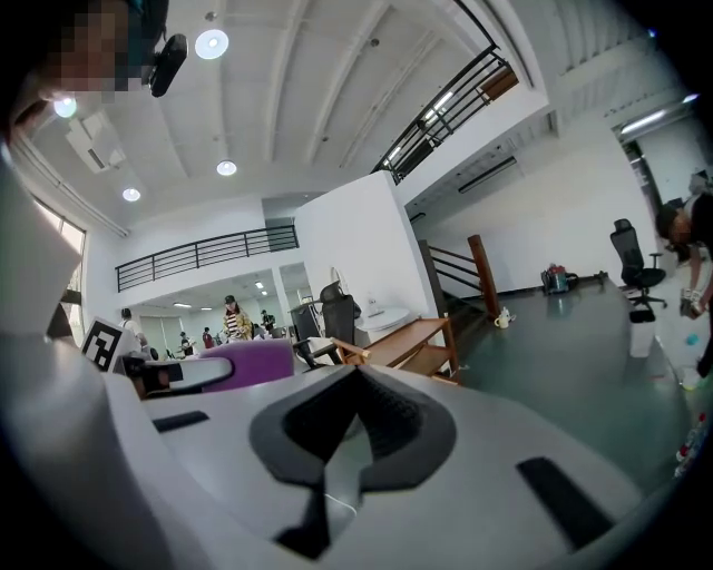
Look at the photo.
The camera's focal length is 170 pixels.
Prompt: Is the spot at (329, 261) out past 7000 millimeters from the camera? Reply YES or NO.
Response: NO

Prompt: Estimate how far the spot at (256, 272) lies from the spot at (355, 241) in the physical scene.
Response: 346.6 centimeters

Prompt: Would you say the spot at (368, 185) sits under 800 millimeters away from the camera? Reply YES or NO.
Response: NO

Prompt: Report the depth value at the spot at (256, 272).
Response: 414.7 centimeters

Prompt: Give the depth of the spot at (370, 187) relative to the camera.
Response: 154.9 centimeters

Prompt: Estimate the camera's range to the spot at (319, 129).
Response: 386.1 centimeters

